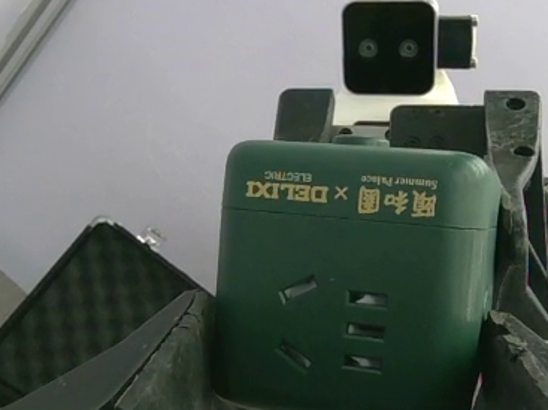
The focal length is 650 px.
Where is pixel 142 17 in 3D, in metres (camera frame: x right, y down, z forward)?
(-0.162, -0.238, 0.866)

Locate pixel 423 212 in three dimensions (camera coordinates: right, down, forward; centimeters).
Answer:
(2.9, 0.1, 12.3)

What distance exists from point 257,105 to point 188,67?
0.330 feet

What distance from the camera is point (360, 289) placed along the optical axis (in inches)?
4.98

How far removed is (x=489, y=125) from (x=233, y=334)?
149 millimetres

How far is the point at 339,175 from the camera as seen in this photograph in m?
0.130

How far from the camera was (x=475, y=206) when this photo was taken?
12.2cm

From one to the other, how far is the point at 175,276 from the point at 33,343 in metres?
0.158

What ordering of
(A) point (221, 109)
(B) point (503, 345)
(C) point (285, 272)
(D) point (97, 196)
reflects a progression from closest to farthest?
1. (B) point (503, 345)
2. (C) point (285, 272)
3. (A) point (221, 109)
4. (D) point (97, 196)

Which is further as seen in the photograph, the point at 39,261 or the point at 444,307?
the point at 39,261

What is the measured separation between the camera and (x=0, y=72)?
2.949 ft

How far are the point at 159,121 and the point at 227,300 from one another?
77.2cm

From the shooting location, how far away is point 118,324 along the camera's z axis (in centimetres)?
71.9

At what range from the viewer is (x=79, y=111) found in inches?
35.78

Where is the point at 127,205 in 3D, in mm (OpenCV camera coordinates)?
(-194, 1, 916)

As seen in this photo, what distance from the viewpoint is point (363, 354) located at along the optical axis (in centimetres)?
12.6

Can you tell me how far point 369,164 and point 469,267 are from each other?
0.093 ft

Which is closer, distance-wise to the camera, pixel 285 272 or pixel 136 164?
pixel 285 272

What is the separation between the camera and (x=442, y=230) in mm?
122

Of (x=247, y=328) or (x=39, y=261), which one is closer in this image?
(x=247, y=328)

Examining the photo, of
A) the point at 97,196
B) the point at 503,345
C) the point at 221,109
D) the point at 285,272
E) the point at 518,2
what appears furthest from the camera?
the point at 97,196

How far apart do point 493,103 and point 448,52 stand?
5.1cm

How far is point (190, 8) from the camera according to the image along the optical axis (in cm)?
84.9
